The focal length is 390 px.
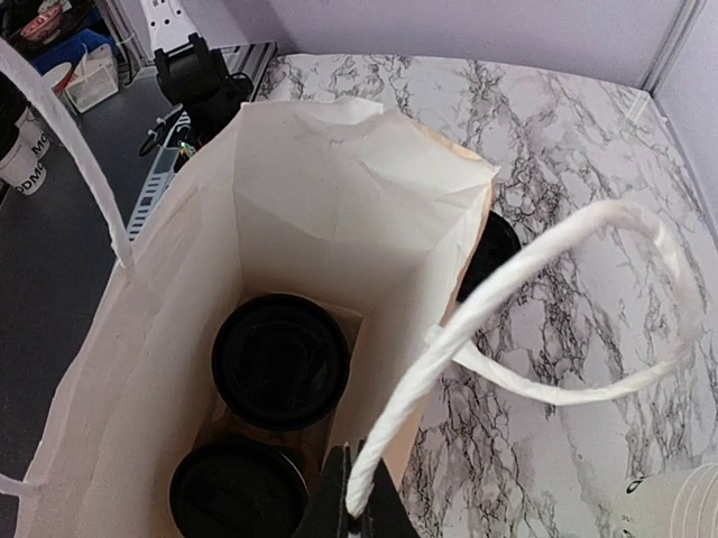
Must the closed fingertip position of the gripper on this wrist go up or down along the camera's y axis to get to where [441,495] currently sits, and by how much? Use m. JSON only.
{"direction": "down", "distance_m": 0.158}

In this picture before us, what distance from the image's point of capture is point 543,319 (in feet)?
1.213

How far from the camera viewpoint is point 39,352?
1.287 ft

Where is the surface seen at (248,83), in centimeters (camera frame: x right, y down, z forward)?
(-15.9, -28.7, 54.8)

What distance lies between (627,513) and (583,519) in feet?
0.153

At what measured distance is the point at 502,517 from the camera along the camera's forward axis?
0.948 ft

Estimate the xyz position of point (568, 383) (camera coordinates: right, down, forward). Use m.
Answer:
(0.222, 0.119, 0.338)

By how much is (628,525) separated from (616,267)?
28.9cm

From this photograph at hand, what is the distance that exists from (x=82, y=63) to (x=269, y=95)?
0.426m

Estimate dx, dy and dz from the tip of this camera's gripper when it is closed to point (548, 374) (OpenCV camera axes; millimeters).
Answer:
(198, 57, 251)

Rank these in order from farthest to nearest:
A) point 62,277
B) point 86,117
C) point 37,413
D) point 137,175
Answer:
point 86,117 → point 137,175 → point 62,277 → point 37,413

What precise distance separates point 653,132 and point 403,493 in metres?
0.697

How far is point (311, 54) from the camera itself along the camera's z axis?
1.952ft

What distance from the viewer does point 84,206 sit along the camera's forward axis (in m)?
0.490

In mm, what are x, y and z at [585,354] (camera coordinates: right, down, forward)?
(247, 93, 348)

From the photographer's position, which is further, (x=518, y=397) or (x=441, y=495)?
(x=518, y=397)

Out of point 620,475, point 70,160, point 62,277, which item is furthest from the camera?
point 70,160

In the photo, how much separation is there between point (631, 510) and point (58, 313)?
692 millimetres

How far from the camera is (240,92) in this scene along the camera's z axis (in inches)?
21.17

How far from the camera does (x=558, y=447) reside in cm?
31.1

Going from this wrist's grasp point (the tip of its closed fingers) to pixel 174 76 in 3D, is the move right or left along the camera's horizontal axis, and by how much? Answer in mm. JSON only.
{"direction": "left", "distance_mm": 214}

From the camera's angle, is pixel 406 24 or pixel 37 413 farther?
pixel 406 24

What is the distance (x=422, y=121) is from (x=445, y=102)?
0.058 metres

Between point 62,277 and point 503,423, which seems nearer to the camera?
point 503,423

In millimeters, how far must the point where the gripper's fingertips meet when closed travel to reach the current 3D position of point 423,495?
273

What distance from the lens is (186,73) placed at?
40.2 centimetres

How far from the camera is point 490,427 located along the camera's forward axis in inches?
12.92
